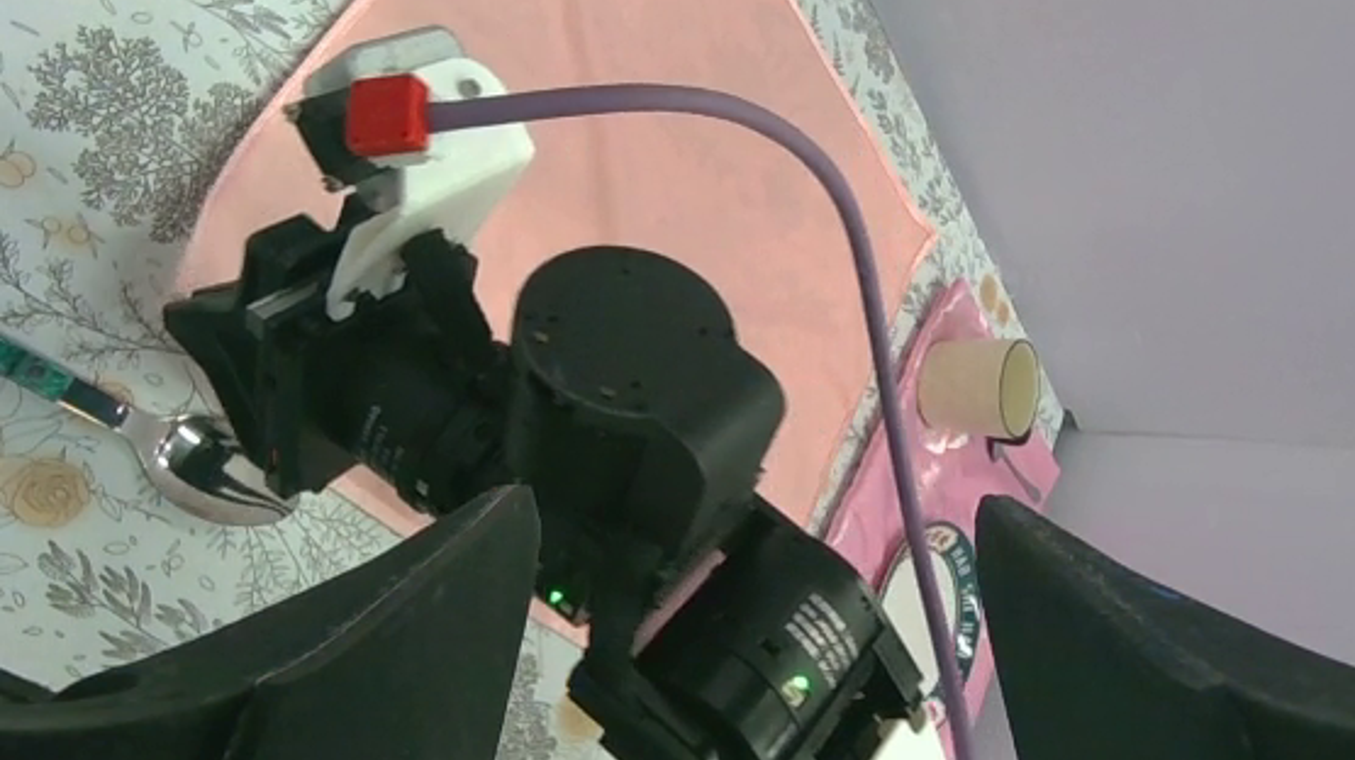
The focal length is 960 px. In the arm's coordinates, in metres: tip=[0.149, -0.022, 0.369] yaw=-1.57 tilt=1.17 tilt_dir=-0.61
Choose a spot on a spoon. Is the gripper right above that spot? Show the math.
Spoon: pixel (191, 456)
Going straight down, the gripper lands at: (20, 427)
Error right in the picture ≈ 0.052 m
Error up in the picture ≈ -0.014 m
Picture right, in the arm's axes = (cos(yaw), sin(yaw)) = (cos(-1.57), sin(-1.57)) = (0.001, -1.000)
Picture up, in the arm's axes = (-sin(yaw), cos(yaw)) = (1.000, 0.001)
Move = error right × picture right + error up × picture up = 0.052 × (0.001, -1.000) + (-0.014) × (1.000, 0.001) = (-0.014, -0.052) m
Target = tip + move = (0.149, -0.022) + (-0.014, -0.052) = (0.135, -0.074) m
Distance to move = √((-0.014)² + (-0.052)²) = 0.054 m
Lined up (within 0.02 m)? 0.054 ≥ 0.02, so no
